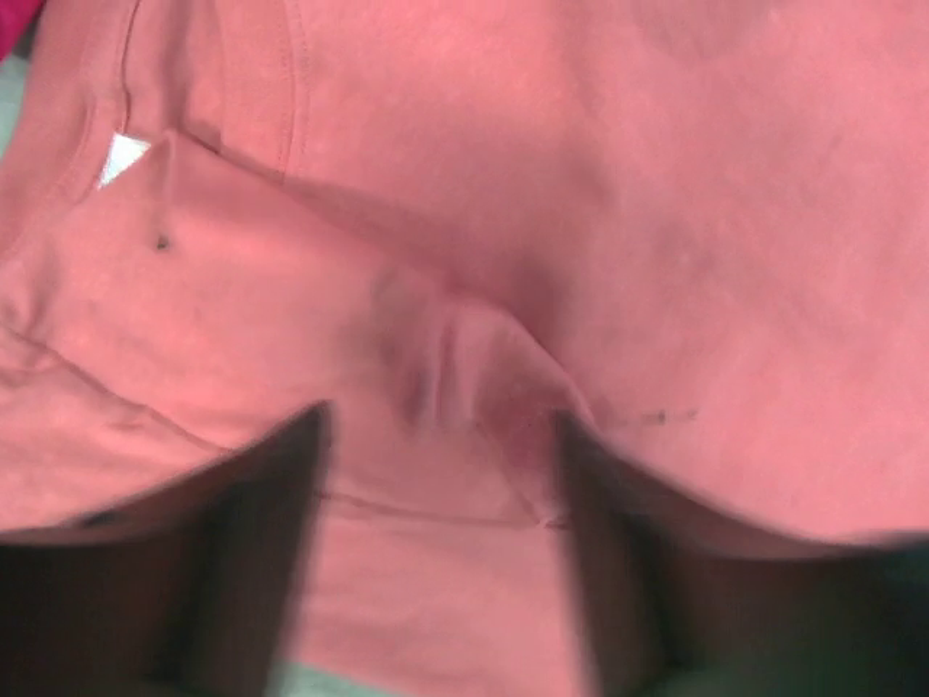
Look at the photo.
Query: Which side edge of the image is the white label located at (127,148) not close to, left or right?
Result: right
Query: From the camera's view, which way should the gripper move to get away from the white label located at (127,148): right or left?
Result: right
